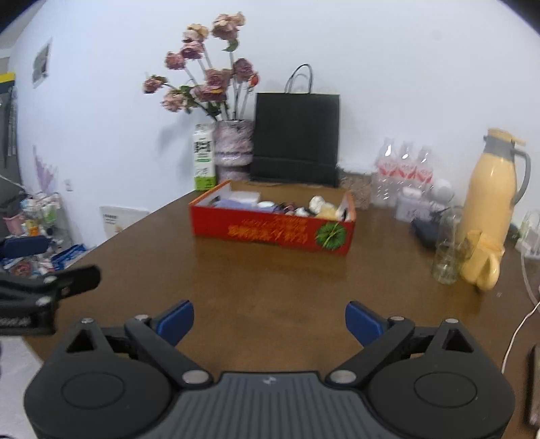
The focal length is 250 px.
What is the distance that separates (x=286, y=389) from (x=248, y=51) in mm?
894

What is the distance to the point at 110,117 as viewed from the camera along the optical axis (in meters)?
0.909

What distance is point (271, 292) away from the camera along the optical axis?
1.169 feet

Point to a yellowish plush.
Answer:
(324,211)

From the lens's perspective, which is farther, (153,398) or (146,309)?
(146,309)

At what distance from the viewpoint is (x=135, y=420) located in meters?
0.037

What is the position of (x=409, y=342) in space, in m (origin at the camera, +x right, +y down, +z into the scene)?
(0.051, 0.036, 0.077)

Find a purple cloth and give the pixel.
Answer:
(233,203)

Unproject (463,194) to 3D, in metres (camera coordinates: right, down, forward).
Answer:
(0.635, -0.163, 0.639)

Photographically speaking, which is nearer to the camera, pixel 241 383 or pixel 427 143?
pixel 241 383

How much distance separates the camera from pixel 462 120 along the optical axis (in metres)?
0.537

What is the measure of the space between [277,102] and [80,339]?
0.708 meters

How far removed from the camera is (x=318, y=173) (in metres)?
0.672

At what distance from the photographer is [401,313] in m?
0.313

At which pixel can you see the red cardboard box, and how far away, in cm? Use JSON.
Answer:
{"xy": [270, 233], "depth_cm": 46.7}

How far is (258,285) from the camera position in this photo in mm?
371

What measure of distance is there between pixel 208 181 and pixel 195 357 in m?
0.661

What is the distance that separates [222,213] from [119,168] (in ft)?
2.948

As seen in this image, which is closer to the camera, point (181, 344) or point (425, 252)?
point (181, 344)

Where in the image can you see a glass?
[447, 250]

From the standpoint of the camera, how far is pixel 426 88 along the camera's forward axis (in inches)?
21.27

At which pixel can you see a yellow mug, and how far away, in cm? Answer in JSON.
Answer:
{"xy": [483, 267], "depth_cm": 33.6}
